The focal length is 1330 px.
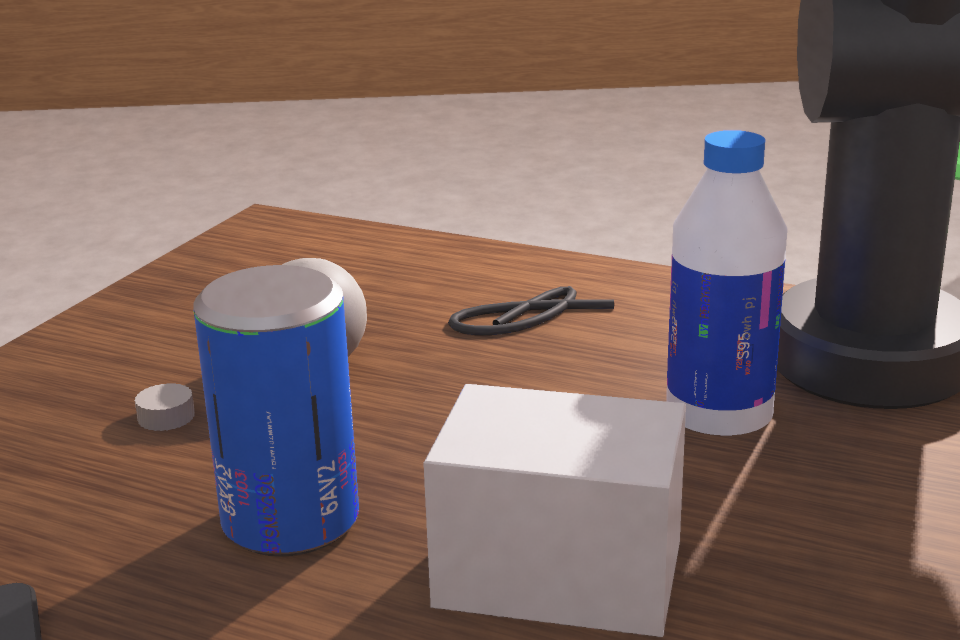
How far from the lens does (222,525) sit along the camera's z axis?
24.61 inches

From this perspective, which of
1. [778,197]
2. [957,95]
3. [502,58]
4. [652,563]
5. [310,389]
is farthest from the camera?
[502,58]

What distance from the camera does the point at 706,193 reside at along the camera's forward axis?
0.669m

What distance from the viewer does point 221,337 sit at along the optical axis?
56.8 centimetres

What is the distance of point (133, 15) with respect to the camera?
3.715m

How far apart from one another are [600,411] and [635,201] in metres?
2.455

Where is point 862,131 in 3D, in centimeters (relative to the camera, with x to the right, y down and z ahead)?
(19.9, -9.8, 69.2)

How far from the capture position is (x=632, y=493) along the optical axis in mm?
529

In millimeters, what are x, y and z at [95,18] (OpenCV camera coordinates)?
(-1075, -843, 3713)

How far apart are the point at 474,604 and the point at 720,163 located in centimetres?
25.1

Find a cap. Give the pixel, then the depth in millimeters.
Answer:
[164,407], 722 millimeters

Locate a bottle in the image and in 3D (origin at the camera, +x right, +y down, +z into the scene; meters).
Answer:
[727, 291], at (0.125, -0.014, 0.671)

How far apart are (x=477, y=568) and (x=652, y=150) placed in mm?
2853

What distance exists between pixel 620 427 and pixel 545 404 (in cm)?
3.8

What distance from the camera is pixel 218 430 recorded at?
1.950 ft

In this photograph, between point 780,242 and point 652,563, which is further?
point 780,242

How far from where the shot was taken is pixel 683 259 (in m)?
0.679

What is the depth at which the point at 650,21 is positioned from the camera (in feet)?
12.450

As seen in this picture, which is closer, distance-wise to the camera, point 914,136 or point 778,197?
point 914,136
